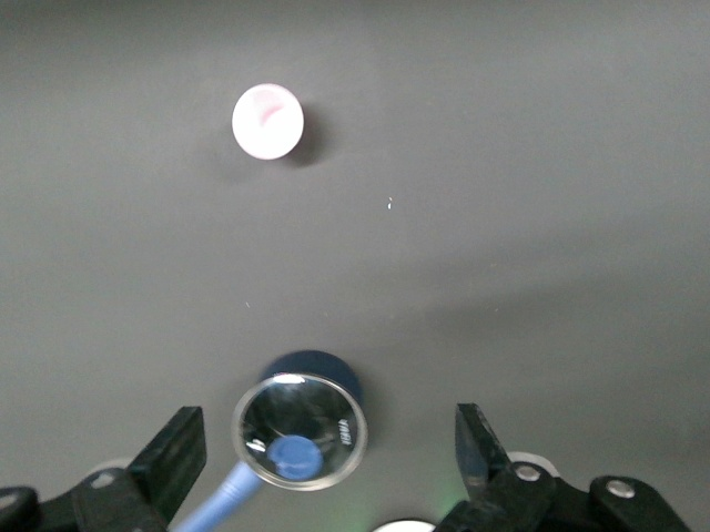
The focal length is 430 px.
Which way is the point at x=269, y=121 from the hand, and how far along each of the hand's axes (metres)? left 0.091 meters, up 0.202 meters, forward 0.338 meters
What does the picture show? A robot gripper's black fingers reach over a plain grey surface with a small round white object and a dark blue round object that has a clear, shiny top and a light blue handle-like part.
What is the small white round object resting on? It is resting on the grey surface.
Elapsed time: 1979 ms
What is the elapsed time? The elapsed time is 1979 ms.
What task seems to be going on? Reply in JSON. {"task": "unclear, possibly approaching or picking up an object on a grey surface"}
